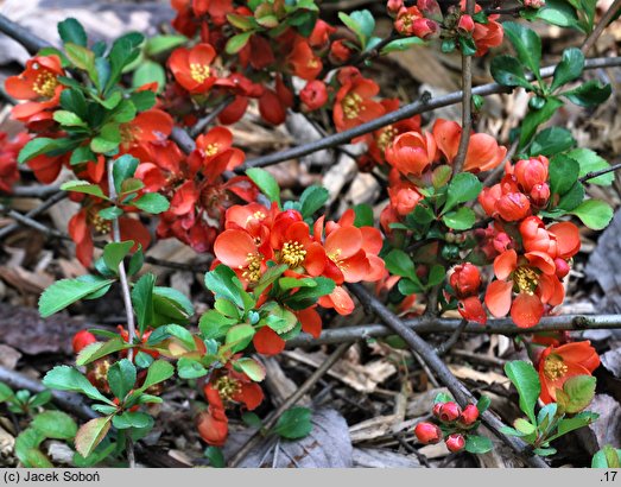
Find the true width of the orange flower seen at (526, 286).
3.6 cm.

How long is the green leaf seen at (69, 292) in reality?
3.9 cm.

Ignore everything else; how wide is the thin stick seen at (125, 292)?
0.4 cm.

how wide the brown branch seen at (443, 372) is?
0.6 cm.

To pick up the flower cluster seen at (449, 425), how wide is it across?
3.2 cm.

how wide would u say the flower bud seen at (513, 207) is
1.6 cm.

